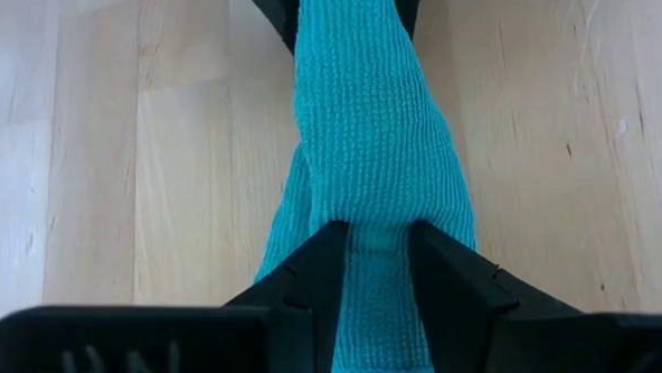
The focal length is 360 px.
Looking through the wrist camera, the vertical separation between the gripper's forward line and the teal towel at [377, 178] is 1.9 centimetres up.
